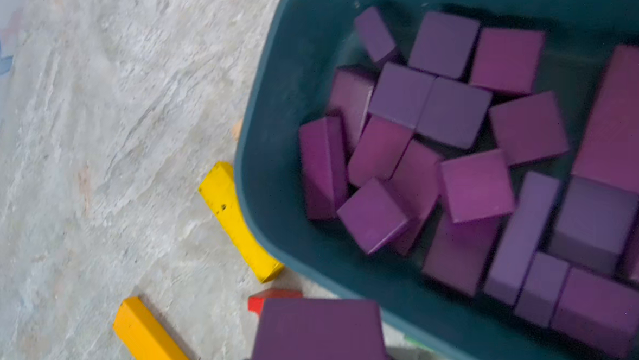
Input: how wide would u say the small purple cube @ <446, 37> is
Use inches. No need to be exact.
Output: 1 inch
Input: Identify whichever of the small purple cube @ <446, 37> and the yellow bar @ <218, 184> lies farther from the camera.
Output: the yellow bar
